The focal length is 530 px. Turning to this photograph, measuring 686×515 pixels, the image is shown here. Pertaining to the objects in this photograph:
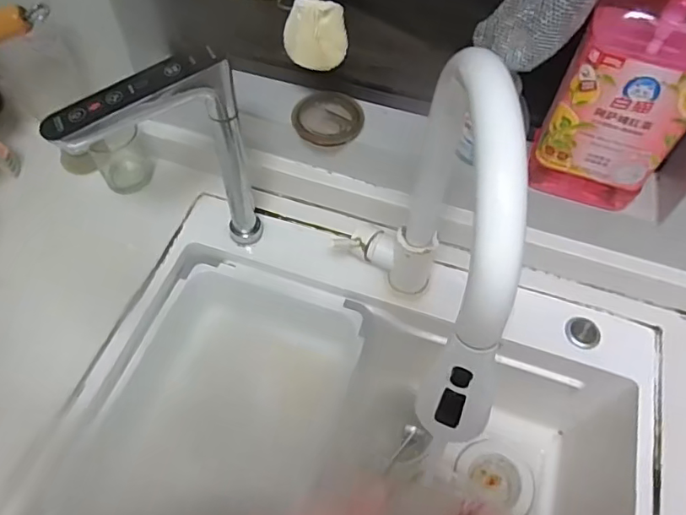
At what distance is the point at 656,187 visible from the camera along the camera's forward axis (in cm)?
58.0

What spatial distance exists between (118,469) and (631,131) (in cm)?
64.9

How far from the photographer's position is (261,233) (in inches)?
27.02

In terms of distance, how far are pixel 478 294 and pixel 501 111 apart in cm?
9.8

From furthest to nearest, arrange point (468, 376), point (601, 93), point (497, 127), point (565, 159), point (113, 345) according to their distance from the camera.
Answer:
point (113, 345)
point (565, 159)
point (601, 93)
point (468, 376)
point (497, 127)

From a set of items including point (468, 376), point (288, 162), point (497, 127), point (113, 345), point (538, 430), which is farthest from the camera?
point (538, 430)

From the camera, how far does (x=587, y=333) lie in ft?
2.03

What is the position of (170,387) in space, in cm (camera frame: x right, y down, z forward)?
(-21.4, 16.0, 66.0)

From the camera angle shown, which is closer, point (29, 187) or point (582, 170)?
point (582, 170)

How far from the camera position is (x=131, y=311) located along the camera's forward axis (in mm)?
628

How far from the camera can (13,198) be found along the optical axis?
2.348ft

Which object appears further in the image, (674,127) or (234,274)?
(234,274)

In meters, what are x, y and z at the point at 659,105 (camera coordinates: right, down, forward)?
(0.270, -0.129, 0.449)

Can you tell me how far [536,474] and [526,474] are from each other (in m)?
0.01

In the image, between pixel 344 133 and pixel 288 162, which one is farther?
pixel 288 162

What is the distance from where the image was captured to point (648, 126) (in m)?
0.47

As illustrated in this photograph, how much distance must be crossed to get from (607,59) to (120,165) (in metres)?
0.59

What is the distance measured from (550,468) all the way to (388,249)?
399mm

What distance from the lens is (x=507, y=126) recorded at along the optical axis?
27.3 centimetres

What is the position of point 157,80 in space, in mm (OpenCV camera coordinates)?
(-160, -153, 455)

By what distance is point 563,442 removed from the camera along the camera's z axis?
748mm

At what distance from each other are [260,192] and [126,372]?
277 mm

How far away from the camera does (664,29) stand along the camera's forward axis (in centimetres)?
43.5
